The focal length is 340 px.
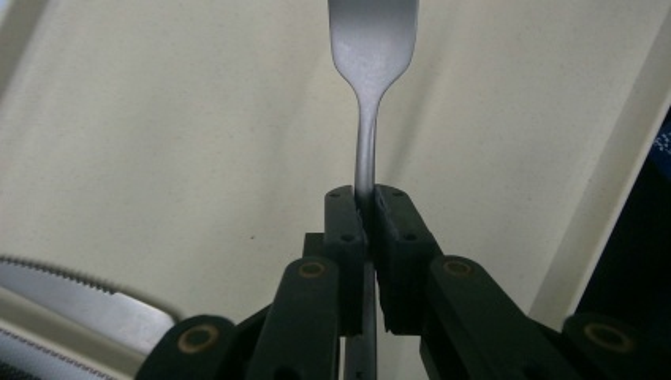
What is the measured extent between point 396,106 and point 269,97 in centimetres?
5.7

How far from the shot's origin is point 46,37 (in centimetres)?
15.2

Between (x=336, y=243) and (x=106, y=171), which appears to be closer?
(x=336, y=243)

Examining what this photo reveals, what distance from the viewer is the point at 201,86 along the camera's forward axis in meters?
0.155

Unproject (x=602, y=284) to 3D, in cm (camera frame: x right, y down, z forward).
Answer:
(14.3, 5.0, 18.3)

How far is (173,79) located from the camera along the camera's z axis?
15.4cm

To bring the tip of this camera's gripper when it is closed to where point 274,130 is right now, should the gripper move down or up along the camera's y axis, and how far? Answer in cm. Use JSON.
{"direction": "up", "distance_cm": 3.4}

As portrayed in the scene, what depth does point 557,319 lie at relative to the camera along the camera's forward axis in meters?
0.150

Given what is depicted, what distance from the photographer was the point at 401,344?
0.513 ft

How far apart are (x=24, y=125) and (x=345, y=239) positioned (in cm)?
16.7

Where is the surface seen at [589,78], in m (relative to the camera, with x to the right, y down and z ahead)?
(0.117, -0.052, 0.158)

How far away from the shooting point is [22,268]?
151mm

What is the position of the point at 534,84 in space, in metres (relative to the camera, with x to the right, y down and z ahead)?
(0.091, -0.049, 0.157)

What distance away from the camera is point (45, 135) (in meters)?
0.153

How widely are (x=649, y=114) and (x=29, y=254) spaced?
28.1 centimetres

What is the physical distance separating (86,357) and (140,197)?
0.247 ft

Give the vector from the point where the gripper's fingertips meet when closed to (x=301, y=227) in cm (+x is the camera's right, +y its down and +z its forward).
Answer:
(-2.5, 0.9, 4.2)

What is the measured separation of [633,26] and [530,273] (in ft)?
0.407

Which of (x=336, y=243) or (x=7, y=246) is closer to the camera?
(x=336, y=243)

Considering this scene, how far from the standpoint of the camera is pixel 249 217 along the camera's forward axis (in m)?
0.155

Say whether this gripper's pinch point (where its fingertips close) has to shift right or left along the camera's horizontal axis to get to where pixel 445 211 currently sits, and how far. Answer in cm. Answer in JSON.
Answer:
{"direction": "right", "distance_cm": 4.0}

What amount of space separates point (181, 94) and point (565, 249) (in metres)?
0.188

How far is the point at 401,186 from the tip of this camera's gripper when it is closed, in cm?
4.8

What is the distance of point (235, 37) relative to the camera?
15.5cm
